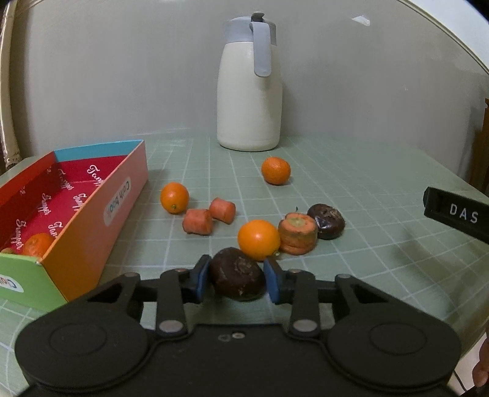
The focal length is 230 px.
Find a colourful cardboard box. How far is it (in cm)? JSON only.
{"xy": [91, 220], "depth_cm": 14.2}
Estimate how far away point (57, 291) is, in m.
0.094
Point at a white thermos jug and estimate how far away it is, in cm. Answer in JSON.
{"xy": [249, 92], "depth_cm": 36.0}
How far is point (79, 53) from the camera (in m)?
0.382
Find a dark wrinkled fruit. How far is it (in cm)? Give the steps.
Pixel: (237, 276)
Edge pixels: (229, 298), (245, 254)
Size in the image = √((245 - 229)² + (298 - 254)²) = 47 px
Actual size ≈ 2.9 cm
Depth = focal length × actual size / size in the image = 230 × 2.9 / 47 = 14.2 cm
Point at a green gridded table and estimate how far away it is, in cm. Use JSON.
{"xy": [351, 171], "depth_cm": 36.0}
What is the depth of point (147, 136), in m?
0.527
